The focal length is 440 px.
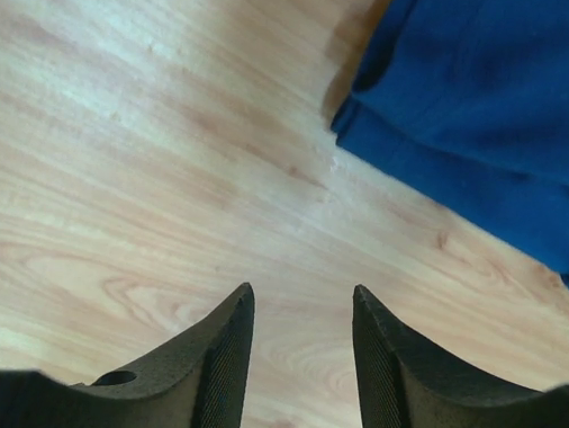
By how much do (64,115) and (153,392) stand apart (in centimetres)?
12.0

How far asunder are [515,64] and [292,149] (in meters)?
0.083

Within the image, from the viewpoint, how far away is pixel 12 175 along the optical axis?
15.9 cm

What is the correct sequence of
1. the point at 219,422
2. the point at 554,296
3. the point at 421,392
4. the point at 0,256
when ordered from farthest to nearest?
the point at 554,296 → the point at 0,256 → the point at 219,422 → the point at 421,392

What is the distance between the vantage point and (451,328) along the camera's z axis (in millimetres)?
220

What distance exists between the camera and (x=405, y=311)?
21.1 centimetres

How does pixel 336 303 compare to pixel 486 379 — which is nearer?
pixel 486 379

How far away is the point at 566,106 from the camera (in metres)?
0.150

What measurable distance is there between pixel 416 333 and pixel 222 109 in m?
0.099

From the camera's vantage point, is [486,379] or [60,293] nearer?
[486,379]

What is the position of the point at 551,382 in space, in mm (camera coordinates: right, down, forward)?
(163, 103, 253)

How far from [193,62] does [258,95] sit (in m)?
0.023

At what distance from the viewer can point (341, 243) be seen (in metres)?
0.188

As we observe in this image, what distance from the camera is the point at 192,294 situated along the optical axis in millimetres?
193

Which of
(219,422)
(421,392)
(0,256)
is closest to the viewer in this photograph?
(421,392)

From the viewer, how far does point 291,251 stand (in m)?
0.187

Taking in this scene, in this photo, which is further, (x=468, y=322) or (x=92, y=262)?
(x=468, y=322)

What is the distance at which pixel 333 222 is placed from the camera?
182 millimetres

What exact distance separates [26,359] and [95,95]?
5.10 inches

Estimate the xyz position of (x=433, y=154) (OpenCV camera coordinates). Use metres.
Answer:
(0.054, -0.021, 0.158)

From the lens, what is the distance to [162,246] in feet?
0.588

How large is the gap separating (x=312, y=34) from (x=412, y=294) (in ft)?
0.412

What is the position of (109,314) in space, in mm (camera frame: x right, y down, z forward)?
(-76, 44, 193)
